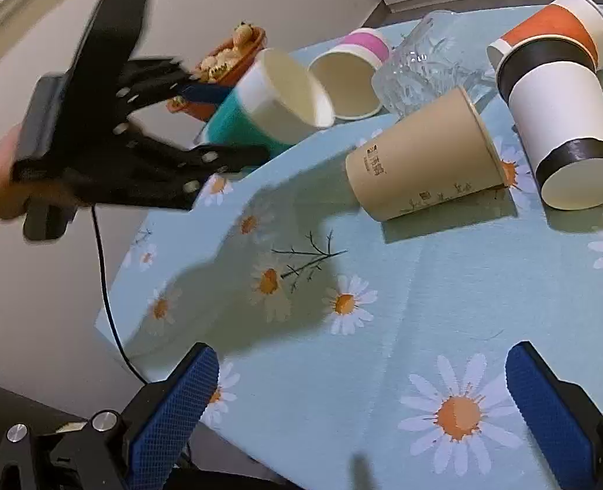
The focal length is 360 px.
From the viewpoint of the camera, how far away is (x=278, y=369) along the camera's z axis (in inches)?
9.23

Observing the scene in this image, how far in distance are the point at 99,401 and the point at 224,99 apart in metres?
0.742

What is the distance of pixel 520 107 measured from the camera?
0.169 meters

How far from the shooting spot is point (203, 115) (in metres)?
0.488

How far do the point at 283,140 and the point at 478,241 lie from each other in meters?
0.142

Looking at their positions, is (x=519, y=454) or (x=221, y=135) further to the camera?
(x=221, y=135)

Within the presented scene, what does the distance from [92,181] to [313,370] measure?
6.82 inches

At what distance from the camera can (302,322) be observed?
24.3 cm

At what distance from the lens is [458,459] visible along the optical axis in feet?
0.467

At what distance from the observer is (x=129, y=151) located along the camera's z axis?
19.0cm

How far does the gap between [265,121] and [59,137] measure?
129 mm

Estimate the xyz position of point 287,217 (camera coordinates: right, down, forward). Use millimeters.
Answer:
(-12, -23, 310)

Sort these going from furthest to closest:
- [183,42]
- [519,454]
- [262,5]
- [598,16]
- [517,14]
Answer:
1. [262,5]
2. [183,42]
3. [517,14]
4. [598,16]
5. [519,454]

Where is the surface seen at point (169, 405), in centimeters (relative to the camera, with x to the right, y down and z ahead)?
(-3.6, 4.1, 8.4)

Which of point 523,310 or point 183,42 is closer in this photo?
point 523,310

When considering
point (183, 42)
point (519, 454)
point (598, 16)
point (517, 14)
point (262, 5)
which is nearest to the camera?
point (519, 454)

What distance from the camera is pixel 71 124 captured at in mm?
150

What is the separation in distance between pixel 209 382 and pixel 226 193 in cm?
30.7

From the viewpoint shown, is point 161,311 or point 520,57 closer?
point 520,57

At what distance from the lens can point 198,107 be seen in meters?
0.462

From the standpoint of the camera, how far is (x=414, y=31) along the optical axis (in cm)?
24.3

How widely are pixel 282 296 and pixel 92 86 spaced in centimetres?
19.2

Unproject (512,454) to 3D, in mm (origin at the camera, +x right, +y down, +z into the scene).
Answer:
(96, 102, 128)
